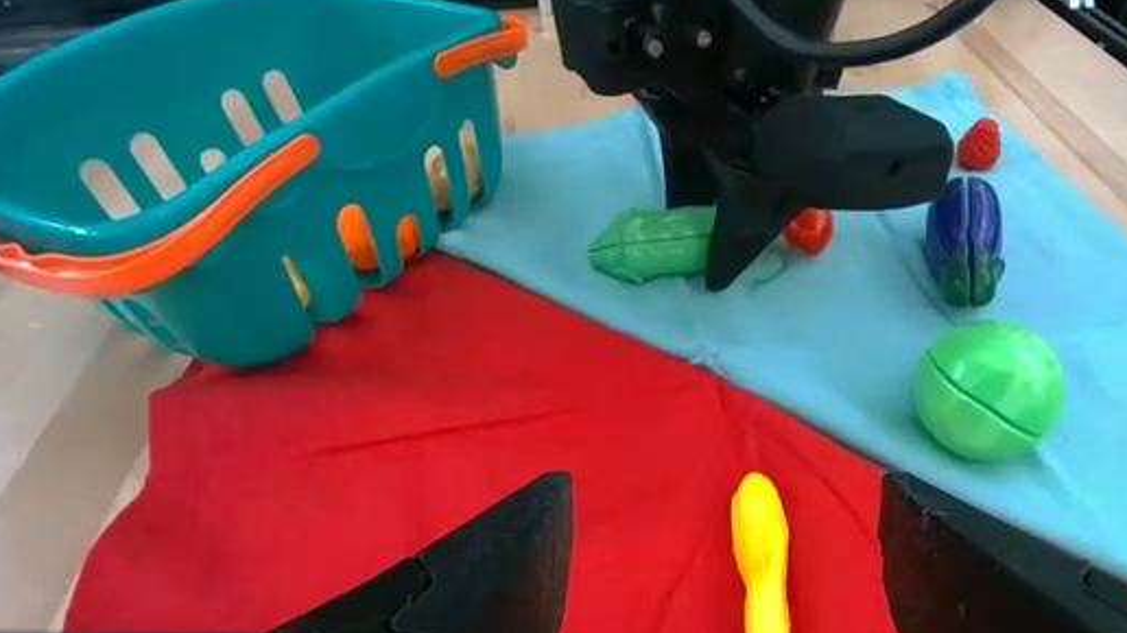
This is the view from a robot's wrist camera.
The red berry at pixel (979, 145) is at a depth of 387 mm.
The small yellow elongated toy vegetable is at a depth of 228 mm.
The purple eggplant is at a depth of 305 mm.
